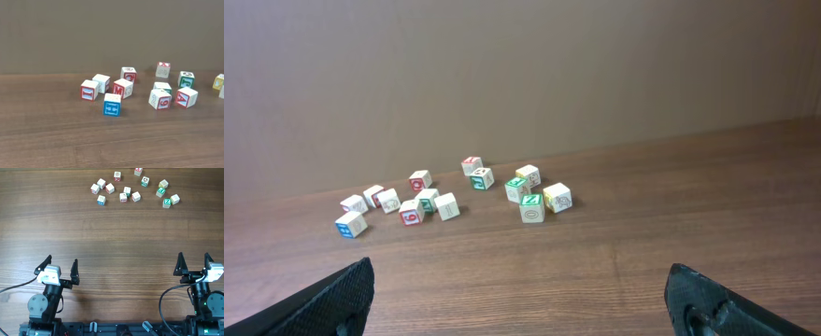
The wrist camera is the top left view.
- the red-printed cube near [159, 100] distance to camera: 0.496m
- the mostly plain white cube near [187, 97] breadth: 0.041m
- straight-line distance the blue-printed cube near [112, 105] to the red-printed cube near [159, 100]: 0.100m
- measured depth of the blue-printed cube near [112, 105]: 0.461m
